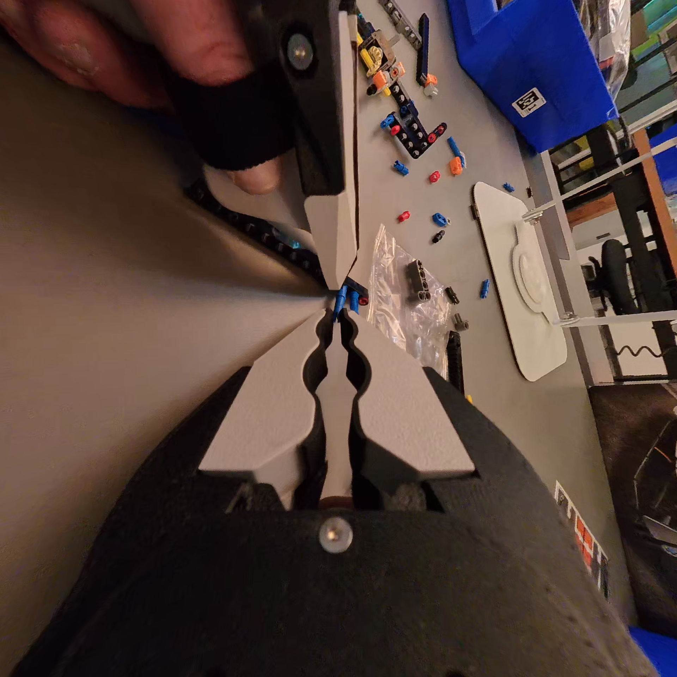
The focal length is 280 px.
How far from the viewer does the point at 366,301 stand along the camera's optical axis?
16.9 cm

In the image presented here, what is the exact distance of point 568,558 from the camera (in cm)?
5.0

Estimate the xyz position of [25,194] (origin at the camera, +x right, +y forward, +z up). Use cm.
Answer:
(-10.2, 9.3, 4.7)

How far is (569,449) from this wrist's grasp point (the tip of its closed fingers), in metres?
0.35

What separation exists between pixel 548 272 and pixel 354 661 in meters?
0.51

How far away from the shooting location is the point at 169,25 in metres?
0.07

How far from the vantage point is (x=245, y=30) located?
0.07 meters

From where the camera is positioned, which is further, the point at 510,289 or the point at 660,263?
the point at 660,263

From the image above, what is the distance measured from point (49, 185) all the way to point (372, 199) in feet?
0.55

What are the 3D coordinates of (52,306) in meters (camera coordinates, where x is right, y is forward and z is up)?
(-0.093, 0.092, 0.010)

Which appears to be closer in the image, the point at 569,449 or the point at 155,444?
the point at 155,444

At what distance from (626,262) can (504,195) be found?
105.98 inches

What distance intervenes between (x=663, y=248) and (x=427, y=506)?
180.6cm

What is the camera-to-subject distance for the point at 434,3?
0.34 m

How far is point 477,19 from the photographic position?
0.32m

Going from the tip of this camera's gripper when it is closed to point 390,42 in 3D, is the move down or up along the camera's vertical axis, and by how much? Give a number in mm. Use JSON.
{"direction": "up", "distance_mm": 217}

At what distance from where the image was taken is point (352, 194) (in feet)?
0.36

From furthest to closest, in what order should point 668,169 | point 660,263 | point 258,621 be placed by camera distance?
point 660,263 > point 668,169 > point 258,621

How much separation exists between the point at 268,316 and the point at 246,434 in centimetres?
7.5

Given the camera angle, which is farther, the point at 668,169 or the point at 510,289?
the point at 668,169

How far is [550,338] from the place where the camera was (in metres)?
0.36

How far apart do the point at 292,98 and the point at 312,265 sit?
81mm

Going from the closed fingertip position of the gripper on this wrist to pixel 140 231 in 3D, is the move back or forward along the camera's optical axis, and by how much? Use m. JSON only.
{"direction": "back", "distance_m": 0.041}

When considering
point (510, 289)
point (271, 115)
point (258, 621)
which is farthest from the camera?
point (510, 289)

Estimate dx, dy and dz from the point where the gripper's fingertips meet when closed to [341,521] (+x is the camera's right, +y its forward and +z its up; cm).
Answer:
(0.0, -10.1, -4.8)

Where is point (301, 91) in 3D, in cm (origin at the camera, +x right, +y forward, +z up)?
(-0.9, 6.9, 6.0)

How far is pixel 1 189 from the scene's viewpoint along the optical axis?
0.295 feet
